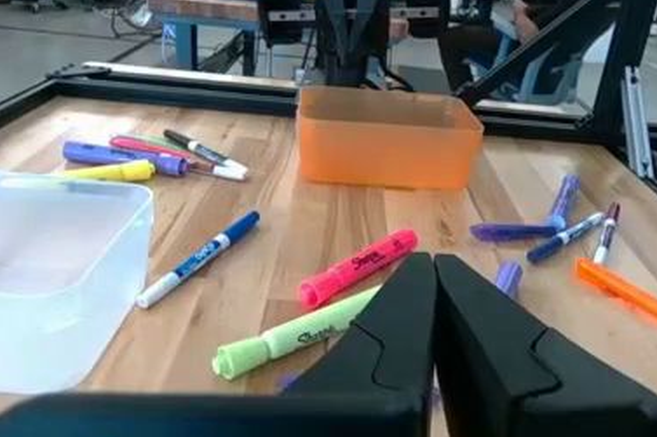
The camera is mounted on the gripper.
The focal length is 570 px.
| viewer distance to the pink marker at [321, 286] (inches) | 15 |
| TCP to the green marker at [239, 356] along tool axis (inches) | 6 |
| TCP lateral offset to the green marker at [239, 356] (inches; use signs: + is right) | -4 |
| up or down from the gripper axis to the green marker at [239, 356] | down |
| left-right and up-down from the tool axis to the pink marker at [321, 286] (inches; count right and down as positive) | -2, +5 |
